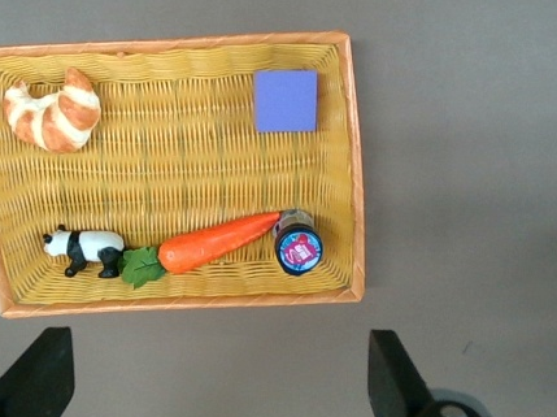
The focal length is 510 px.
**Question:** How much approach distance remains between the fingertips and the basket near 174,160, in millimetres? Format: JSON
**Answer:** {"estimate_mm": 415}

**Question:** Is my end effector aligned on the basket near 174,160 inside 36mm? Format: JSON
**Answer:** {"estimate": false}

